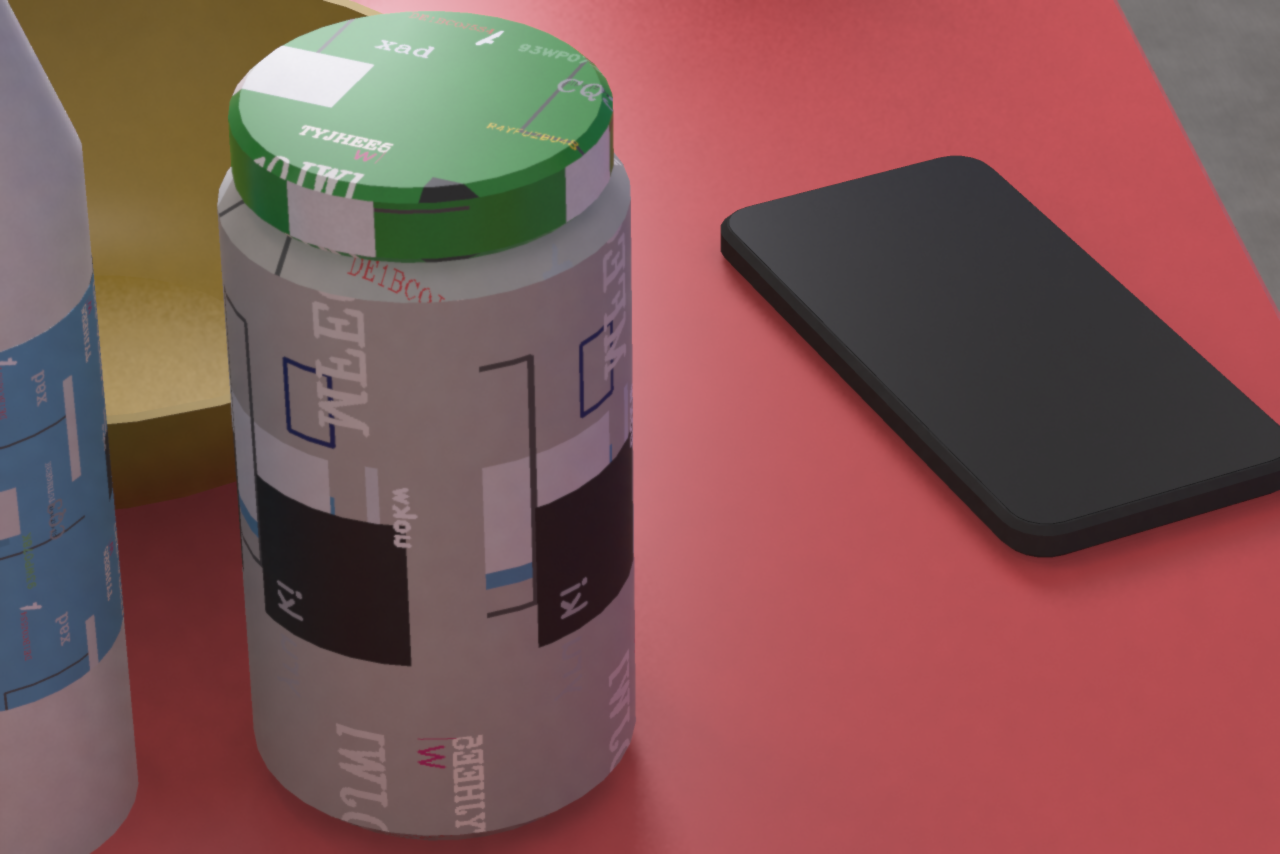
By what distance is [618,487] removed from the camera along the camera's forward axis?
2.613ft

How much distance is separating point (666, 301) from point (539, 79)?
8.37 inches

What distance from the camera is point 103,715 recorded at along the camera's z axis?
807 millimetres

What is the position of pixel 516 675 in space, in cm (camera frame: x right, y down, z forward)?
(-2.3, 4.5, 79.5)

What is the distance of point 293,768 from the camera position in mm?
818

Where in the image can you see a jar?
(432, 420)

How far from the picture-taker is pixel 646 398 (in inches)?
37.29

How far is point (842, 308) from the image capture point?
0.962 metres

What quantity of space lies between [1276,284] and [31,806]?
182.7cm

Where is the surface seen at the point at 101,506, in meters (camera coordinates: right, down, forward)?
(-0.098, 0.014, 0.788)

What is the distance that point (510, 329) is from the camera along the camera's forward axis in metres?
0.755

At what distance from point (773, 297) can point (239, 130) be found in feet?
0.779

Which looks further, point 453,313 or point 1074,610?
point 1074,610

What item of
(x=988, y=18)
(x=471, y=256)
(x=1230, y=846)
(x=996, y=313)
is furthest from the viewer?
(x=988, y=18)

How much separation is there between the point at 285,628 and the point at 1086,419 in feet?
0.675

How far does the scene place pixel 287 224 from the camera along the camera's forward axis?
75.2cm

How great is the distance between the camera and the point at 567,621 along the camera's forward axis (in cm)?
79.6

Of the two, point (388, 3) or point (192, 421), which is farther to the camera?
point (388, 3)
